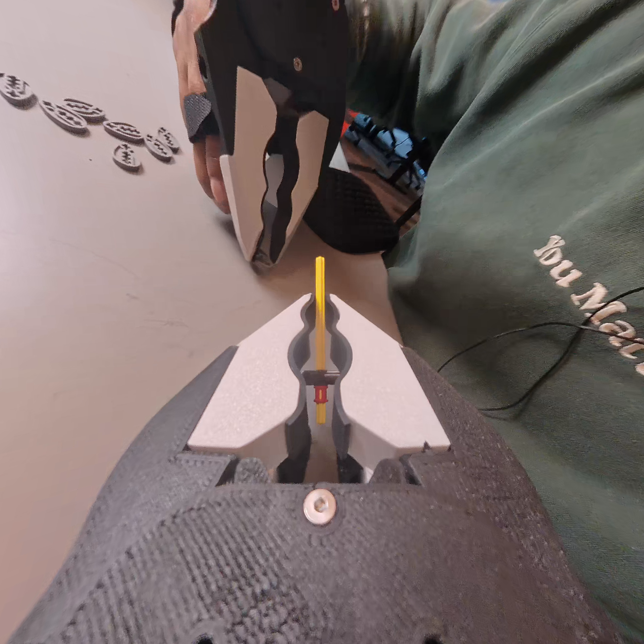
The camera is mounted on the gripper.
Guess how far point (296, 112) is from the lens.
17.4 centimetres

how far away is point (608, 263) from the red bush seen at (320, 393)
20.0 centimetres

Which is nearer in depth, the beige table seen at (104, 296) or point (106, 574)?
point (106, 574)

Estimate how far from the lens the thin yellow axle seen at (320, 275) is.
14.5 centimetres

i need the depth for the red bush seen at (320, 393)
13.4 centimetres

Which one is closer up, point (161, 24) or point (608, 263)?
point (608, 263)

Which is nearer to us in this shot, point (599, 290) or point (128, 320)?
point (128, 320)

